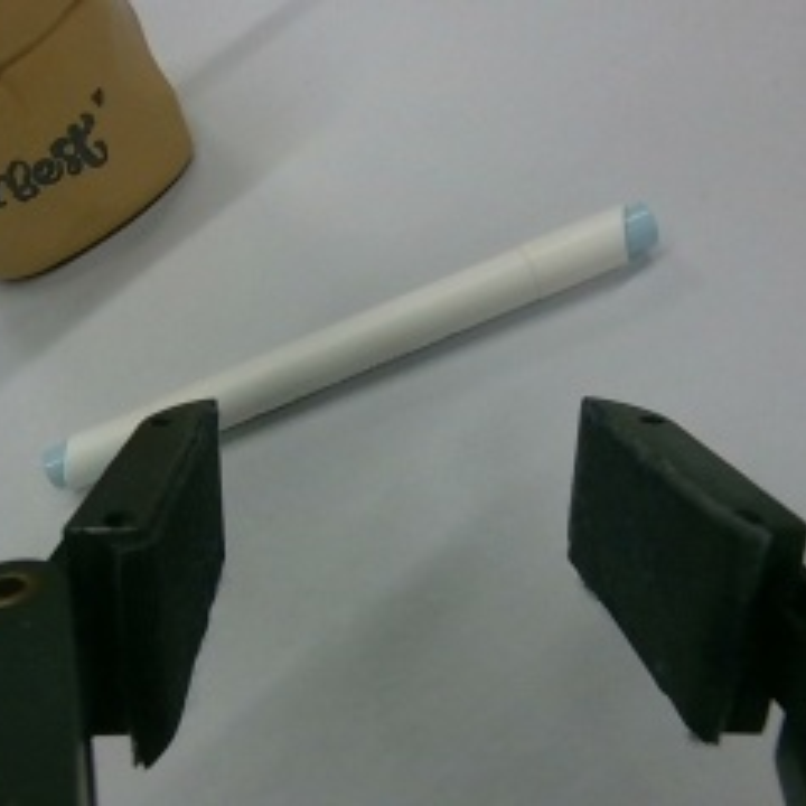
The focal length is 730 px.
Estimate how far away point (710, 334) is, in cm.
14.9
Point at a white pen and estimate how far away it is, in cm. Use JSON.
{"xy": [609, 240], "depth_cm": 15.3}
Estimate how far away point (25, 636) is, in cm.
6.0
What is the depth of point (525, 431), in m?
0.150
